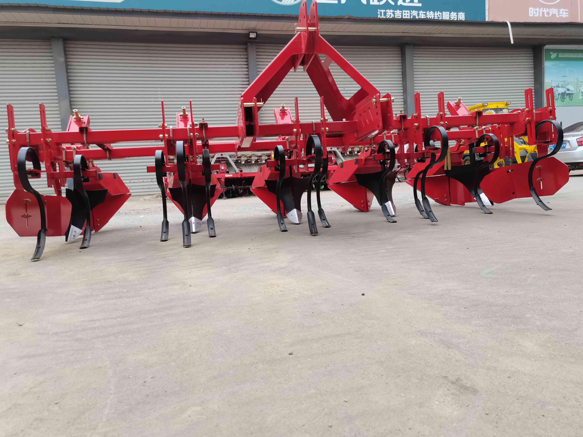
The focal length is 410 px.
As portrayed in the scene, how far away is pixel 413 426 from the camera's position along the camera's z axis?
1045 millimetres

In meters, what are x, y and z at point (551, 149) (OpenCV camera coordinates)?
(6.22, -1.65, 9.77)

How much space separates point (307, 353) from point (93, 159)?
4441 mm

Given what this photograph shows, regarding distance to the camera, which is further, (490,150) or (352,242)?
(490,150)

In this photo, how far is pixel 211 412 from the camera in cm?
114

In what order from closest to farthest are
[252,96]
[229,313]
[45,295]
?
1. [229,313]
2. [45,295]
3. [252,96]

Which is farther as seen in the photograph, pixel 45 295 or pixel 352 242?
pixel 352 242

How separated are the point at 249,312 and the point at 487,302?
3.56ft

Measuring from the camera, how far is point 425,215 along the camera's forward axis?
181 inches

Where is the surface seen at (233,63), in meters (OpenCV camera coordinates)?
(-1.67, -4.45, 11.72)

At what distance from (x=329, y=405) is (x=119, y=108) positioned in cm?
1162

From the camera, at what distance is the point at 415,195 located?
193 inches

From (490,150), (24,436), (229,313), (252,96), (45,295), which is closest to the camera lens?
(24,436)

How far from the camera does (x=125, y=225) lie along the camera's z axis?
5.48m

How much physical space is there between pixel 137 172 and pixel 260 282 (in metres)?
10.2

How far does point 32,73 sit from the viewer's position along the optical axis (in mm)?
10562

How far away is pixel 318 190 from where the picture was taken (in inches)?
163

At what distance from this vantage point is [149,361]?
145 cm

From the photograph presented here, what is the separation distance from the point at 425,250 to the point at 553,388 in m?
1.85

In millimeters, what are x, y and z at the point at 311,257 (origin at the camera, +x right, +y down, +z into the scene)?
(147, 282, 2979)

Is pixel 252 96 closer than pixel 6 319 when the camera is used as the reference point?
No

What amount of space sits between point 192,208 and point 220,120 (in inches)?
310

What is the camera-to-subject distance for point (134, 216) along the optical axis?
6.65m
